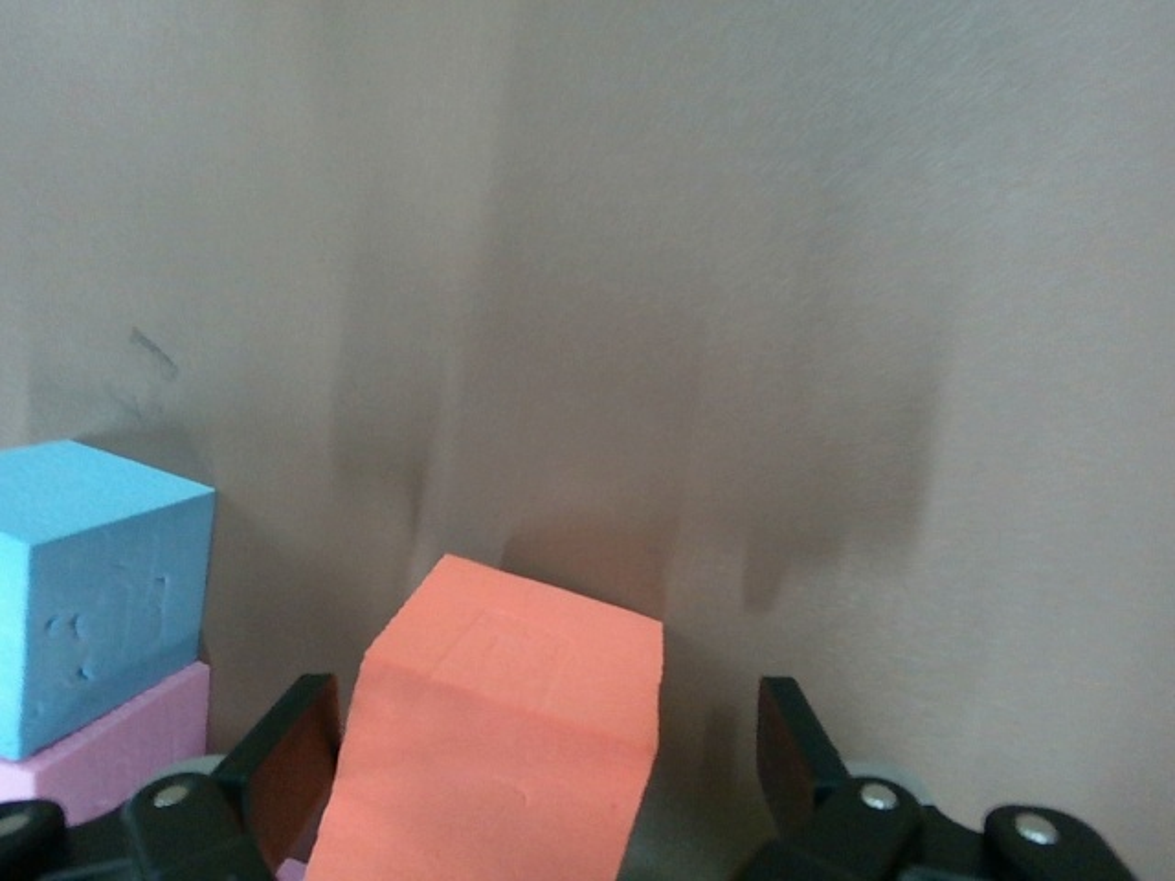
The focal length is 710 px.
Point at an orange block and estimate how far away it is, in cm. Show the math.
Position in the image: (500, 744)
Edge pixels: (352, 711), (643, 788)
Size in pixels = sqrt((643 - 352)^2 + (788 - 711)^2) = 301 px
Real size: about 5.7 cm
Distance from the camera = focal length * real size / size in pixels = 710 * 5.7 / 301 = 13.4 cm
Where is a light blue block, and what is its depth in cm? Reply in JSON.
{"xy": [103, 533], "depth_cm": 18.6}
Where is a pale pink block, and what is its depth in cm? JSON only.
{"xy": [96, 766], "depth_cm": 19.7}
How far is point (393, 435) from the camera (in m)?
0.204
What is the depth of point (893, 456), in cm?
17.3
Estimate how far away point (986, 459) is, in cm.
16.8
